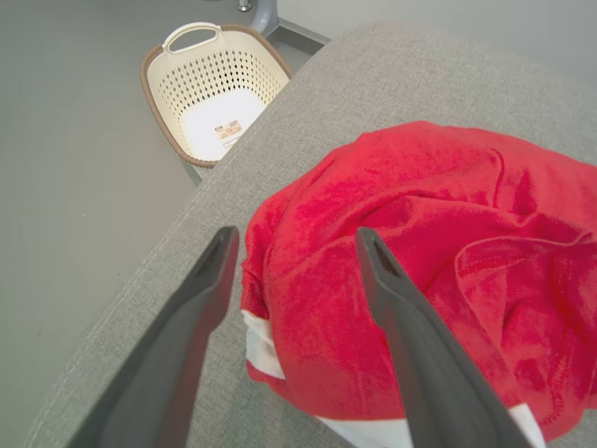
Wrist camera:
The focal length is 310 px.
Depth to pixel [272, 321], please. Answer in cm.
13.5
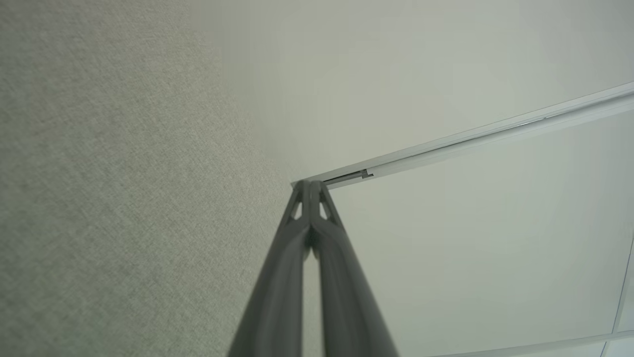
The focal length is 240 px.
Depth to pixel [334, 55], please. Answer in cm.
56.1
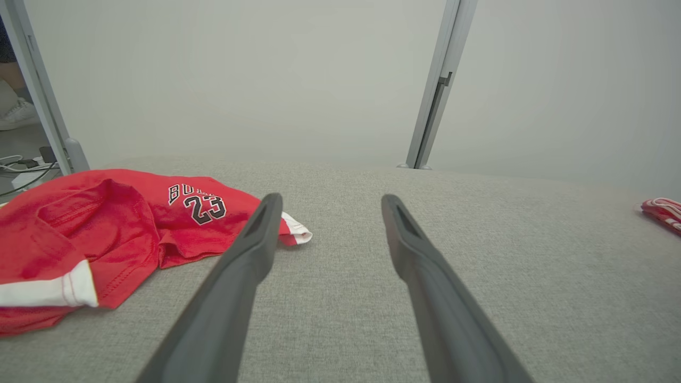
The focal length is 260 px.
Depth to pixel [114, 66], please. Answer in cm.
62.5
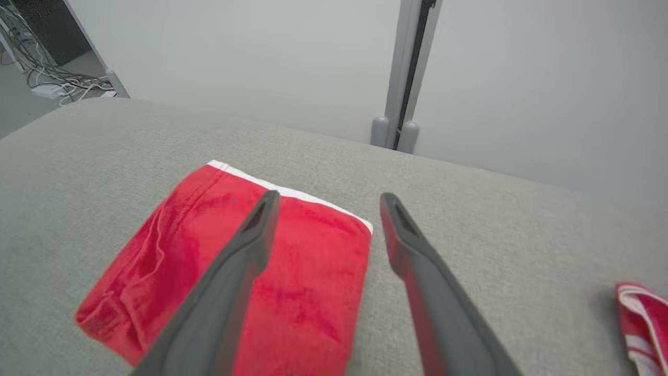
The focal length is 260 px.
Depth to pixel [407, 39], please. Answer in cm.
47.0
